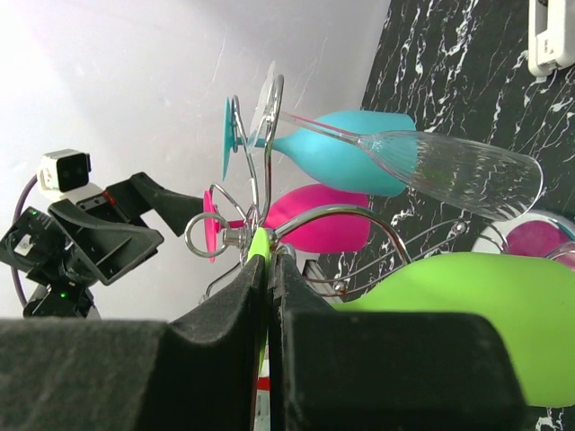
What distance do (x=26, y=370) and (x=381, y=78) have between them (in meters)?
0.79

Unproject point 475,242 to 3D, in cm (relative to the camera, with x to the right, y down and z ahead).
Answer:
(23.7, 3.0, 44.3)

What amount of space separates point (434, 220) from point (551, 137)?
0.19 m

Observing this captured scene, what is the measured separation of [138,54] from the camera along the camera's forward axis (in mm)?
676

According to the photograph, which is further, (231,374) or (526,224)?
(526,224)

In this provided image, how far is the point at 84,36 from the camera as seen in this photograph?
0.64 m

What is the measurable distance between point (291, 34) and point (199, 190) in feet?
1.27

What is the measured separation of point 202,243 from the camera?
0.81 m

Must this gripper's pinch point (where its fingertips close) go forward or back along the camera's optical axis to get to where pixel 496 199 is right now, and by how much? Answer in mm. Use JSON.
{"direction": "forward", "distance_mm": 104}

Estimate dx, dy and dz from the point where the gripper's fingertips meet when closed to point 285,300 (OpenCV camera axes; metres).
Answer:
(0.007, 0.004, -0.060)

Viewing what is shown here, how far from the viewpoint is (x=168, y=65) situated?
69.6cm

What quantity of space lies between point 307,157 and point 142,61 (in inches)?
21.09

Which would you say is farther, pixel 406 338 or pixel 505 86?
pixel 505 86

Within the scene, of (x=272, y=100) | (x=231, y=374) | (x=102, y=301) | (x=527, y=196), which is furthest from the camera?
(x=102, y=301)

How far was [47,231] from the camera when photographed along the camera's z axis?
0.42 meters

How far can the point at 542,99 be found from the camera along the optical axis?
0.40 metres

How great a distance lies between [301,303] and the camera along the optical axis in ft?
0.29

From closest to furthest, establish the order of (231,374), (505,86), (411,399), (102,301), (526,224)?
(411,399) < (231,374) < (526,224) < (505,86) < (102,301)

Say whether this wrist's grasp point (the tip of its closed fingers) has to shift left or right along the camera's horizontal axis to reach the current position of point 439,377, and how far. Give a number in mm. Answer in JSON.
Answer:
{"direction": "right", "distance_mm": 21}

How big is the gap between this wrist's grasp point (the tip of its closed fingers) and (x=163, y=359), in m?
0.12

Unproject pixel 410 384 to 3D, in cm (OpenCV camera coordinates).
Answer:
(1.1, 1.4, 3.0)

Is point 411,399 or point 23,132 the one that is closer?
point 411,399

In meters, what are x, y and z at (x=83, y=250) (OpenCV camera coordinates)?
(-0.208, 0.033, 0.355)

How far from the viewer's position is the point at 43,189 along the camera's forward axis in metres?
0.41

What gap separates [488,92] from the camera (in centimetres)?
47.2

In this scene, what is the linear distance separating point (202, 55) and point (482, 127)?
20.99 inches

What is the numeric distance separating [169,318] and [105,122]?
488mm
